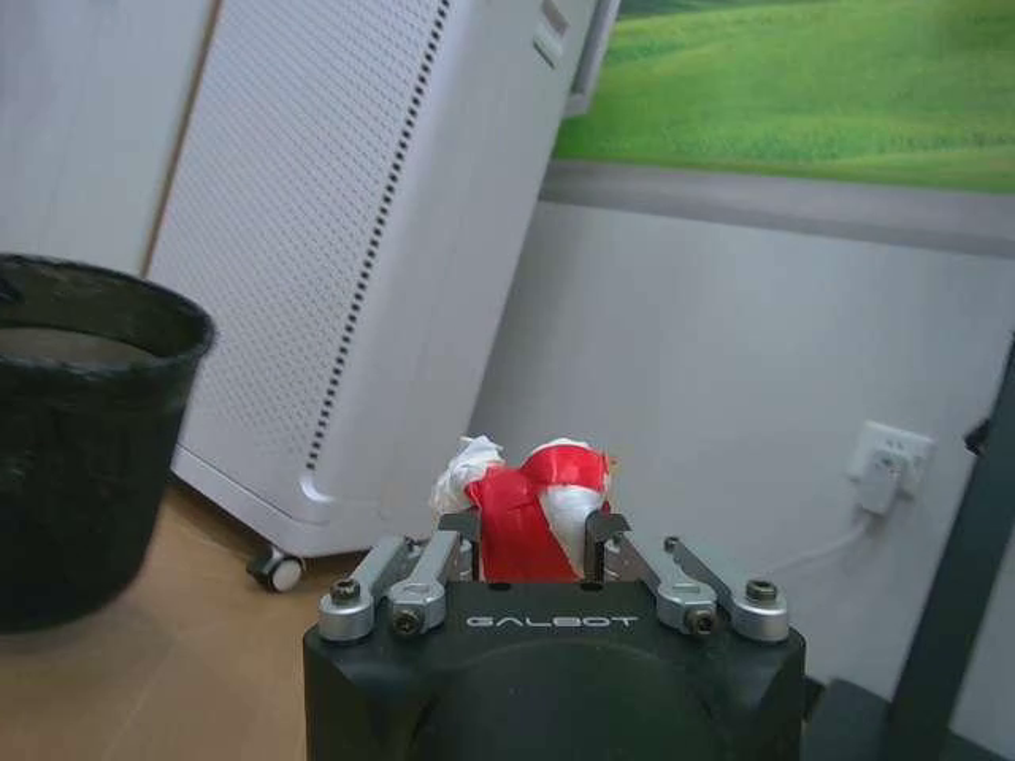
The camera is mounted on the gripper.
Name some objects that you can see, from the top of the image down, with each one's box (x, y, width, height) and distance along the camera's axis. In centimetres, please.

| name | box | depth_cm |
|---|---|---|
| green landscape picture | [555, 0, 460, 192] | 88.3 |
| white air purifier | [149, 0, 468, 588] | 78.9 |
| white wall socket | [847, 422, 89, 76] | 82.5 |
| white power plug | [856, 449, 53, 66] | 81.7 |

